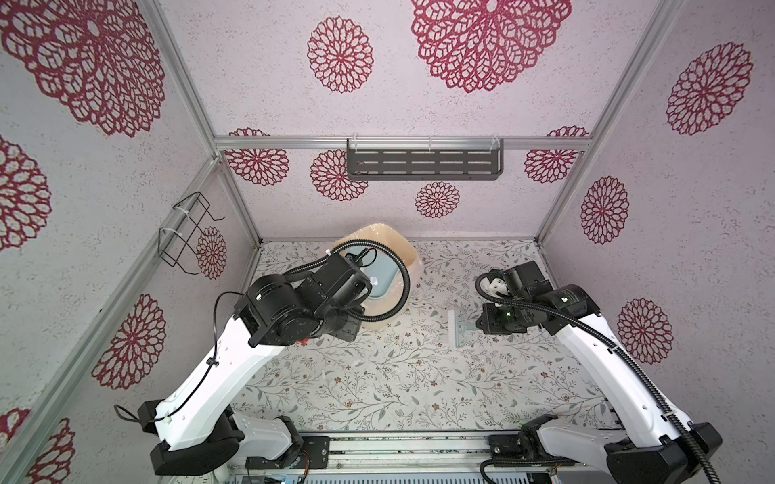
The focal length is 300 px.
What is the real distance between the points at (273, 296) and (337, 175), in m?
0.780
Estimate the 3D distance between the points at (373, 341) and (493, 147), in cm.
71.9
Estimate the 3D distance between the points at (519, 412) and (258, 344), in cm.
76.5
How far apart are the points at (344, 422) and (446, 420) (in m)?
0.274
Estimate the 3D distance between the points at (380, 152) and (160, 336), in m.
0.790
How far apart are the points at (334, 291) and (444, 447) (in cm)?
60.0
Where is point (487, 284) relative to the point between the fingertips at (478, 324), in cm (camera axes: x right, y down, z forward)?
0.7, -10.1, -4.5
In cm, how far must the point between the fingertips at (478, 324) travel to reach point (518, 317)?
16.7
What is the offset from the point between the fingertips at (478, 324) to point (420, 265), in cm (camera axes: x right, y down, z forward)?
-13.4, -14.7, 8.8
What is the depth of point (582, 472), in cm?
73.8
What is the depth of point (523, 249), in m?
1.212
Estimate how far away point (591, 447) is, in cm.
51.4
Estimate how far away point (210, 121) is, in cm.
90.1
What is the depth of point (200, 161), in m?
0.907
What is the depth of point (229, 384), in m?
0.379
